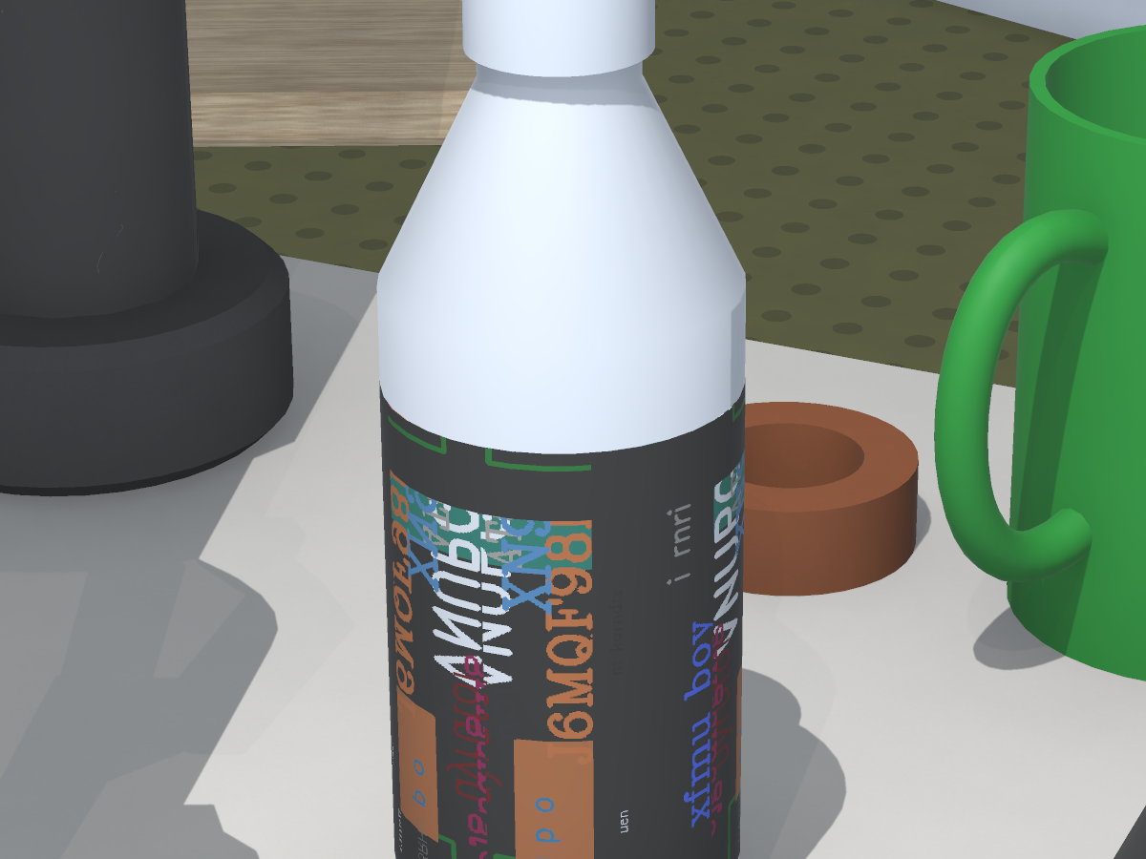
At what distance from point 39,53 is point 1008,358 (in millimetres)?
2051

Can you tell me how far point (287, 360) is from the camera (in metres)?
0.83

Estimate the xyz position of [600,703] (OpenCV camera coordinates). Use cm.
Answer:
(0.4, 4.4, 59.9)

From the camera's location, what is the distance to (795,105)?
3.30 meters

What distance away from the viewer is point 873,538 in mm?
761

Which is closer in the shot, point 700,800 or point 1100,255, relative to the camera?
point 700,800

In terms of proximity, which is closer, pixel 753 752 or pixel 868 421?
pixel 753 752

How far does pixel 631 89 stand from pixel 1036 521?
18.9 centimetres

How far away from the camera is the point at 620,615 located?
59.3 cm

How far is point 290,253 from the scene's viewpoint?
2.99m

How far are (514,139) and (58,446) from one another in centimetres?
24.8

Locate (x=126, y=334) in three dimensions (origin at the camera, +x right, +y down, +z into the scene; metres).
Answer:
(-0.095, -0.020, 0.797)

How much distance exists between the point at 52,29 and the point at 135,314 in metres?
0.07

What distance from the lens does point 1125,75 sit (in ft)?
2.44

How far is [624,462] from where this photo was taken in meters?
0.58

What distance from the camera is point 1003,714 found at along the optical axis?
2.344ft
